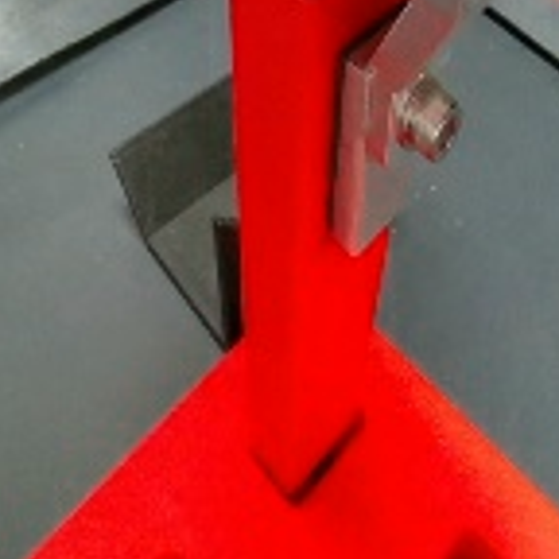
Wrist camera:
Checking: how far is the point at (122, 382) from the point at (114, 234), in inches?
Approx. 3.0 inches
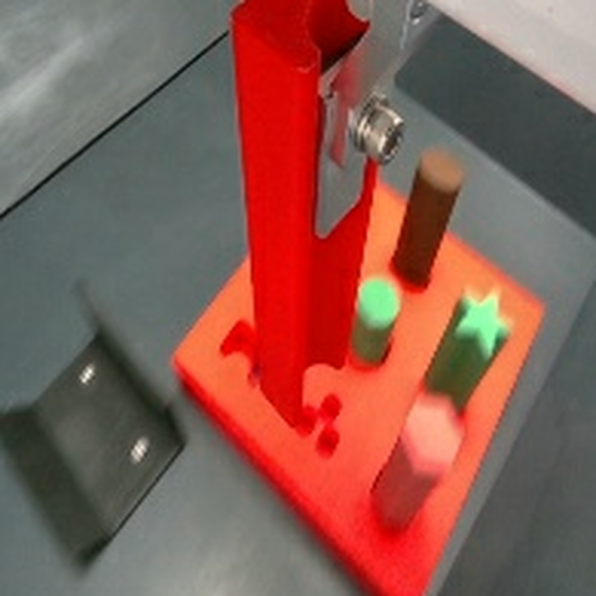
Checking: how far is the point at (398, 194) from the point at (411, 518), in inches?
Approx. 11.4 inches
